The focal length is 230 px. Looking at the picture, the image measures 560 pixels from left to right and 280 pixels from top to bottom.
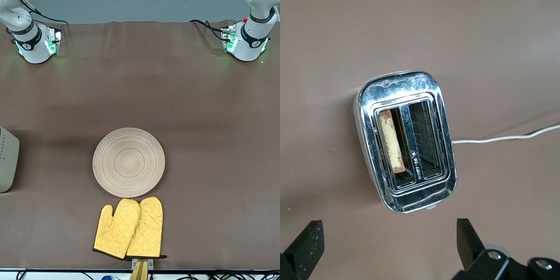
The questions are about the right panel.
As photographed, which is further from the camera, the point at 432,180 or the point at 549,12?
the point at 549,12

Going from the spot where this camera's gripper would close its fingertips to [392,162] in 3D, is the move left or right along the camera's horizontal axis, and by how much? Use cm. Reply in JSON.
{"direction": "left", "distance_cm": 2.6}

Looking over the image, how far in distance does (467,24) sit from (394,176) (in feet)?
1.502

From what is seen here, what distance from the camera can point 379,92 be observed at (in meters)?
0.367

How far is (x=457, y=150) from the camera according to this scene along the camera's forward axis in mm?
632

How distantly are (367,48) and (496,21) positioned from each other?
14.43 inches

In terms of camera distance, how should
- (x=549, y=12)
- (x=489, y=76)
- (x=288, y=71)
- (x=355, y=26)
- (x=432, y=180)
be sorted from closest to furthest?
(x=432, y=180)
(x=288, y=71)
(x=355, y=26)
(x=489, y=76)
(x=549, y=12)

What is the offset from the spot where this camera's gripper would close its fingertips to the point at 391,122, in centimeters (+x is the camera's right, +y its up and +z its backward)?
(-2.8, 9.1, -22.0)

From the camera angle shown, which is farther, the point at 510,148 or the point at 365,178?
the point at 510,148

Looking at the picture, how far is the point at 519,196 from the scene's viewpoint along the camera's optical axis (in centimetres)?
72.1

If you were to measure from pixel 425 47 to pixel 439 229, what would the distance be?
494 mm

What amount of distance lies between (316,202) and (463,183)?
39.0 centimetres

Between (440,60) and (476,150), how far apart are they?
0.267m

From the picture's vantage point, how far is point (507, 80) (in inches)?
26.08

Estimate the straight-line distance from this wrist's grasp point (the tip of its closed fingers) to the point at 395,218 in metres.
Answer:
0.456

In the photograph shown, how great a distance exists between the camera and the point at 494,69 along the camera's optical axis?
0.645 metres

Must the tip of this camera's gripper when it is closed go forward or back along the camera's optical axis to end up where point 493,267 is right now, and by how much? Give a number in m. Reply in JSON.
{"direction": "back", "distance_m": 0.064}

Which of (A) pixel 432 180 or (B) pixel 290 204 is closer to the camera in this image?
(A) pixel 432 180

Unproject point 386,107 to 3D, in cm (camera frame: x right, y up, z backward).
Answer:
(-5.5, 5.4, -37.4)

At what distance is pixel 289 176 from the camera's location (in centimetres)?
49.5

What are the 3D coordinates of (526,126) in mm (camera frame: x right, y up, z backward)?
(321, 41, -702)

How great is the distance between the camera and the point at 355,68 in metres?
0.521

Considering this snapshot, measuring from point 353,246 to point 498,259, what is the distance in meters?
0.547

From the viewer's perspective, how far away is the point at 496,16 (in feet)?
2.066

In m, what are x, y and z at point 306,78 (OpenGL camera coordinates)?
(-0.254, 0.138, -0.488)

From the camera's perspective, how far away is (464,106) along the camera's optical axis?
626 mm

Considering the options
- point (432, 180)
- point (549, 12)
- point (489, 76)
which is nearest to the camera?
point (432, 180)
